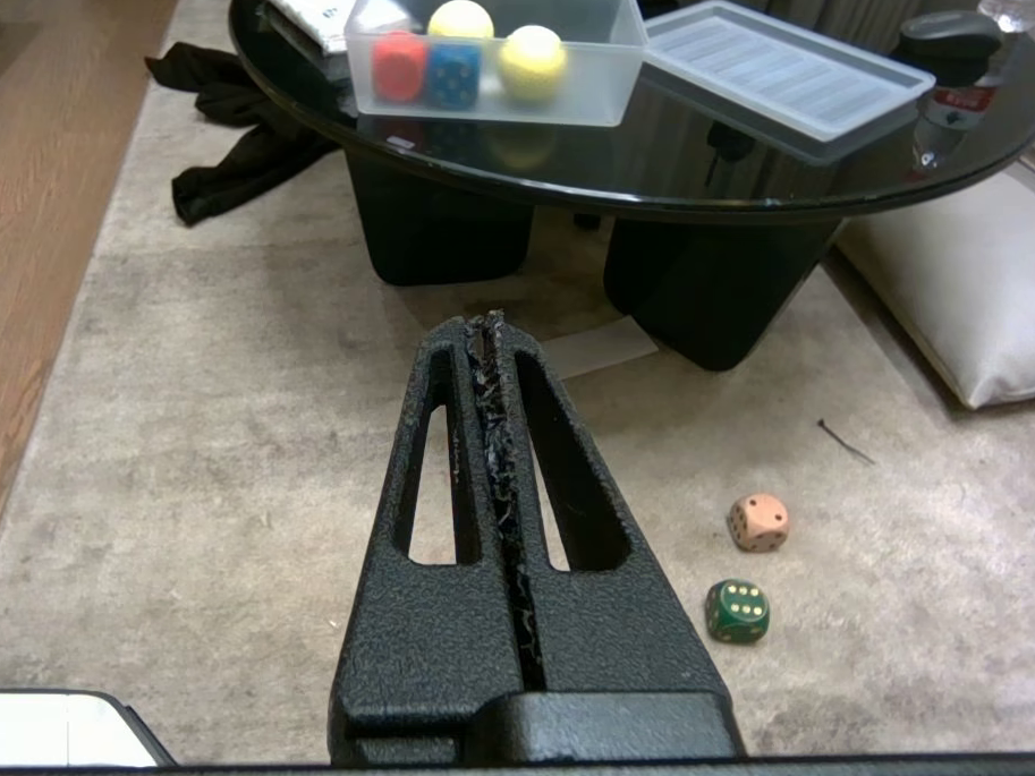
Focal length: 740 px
The width of the cream die located at (758, 522) is 0.06 m.
From the lens, the dark green die located at (738, 611) is about 0.72 m away.
